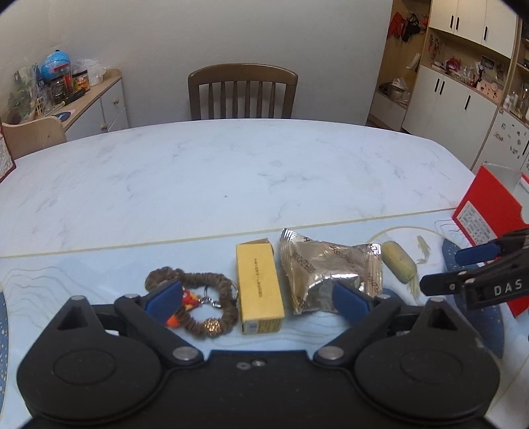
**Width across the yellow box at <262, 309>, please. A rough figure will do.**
0.03 m

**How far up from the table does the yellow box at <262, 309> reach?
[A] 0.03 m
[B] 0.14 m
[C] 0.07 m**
A

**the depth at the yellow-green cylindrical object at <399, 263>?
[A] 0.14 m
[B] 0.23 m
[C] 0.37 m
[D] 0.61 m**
B

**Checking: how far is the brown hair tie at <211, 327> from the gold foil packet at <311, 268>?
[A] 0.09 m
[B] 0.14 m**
A

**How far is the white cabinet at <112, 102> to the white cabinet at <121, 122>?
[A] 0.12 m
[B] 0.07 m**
A

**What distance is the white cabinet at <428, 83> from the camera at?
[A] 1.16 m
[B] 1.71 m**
B

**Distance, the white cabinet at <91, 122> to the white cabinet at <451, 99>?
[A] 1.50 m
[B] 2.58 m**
B

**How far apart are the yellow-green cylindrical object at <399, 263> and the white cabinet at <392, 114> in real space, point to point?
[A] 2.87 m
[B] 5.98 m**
A

